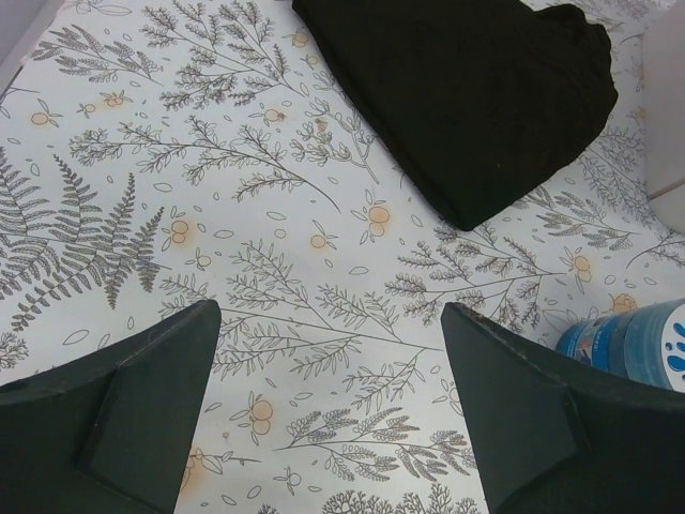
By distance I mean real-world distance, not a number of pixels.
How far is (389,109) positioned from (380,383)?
16.6 centimetres

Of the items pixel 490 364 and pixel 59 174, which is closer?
pixel 490 364

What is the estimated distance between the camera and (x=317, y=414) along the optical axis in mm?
217

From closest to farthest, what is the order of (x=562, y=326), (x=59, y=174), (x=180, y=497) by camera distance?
(x=180, y=497) → (x=59, y=174) → (x=562, y=326)

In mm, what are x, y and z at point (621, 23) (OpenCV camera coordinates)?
(247, -204, 356)

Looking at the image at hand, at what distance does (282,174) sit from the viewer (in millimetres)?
257

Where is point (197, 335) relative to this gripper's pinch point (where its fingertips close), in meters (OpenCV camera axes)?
(-0.041, 0.005, -0.020)

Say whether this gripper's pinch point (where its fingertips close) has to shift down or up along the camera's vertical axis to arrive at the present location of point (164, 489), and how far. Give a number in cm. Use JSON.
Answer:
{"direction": "down", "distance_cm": 4.0}

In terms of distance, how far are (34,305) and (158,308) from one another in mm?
61

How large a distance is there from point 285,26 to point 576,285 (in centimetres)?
26.4

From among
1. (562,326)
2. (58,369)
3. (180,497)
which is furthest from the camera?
(562,326)

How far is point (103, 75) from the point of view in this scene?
10.13 inches

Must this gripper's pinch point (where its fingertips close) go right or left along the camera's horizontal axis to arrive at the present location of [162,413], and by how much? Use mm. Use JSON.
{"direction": "left", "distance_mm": 41}

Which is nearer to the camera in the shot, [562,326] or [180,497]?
[180,497]

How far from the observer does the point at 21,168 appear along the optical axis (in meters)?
0.231

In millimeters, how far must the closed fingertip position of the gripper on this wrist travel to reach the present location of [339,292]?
90

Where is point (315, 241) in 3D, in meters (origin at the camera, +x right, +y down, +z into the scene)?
(-0.011, -0.011, 0.247)

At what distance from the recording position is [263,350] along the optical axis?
223mm

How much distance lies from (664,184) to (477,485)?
24.1 centimetres

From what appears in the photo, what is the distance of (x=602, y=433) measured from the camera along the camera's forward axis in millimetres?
63

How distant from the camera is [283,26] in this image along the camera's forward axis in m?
0.293

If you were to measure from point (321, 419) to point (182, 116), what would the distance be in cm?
19.6

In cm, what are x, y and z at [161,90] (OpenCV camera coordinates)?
(-10.8, -10.7, 26.1)

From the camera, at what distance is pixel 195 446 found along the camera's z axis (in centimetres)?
20.3

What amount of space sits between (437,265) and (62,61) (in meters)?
0.262

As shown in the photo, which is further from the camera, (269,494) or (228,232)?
(228,232)

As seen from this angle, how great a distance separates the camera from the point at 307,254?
24.4cm
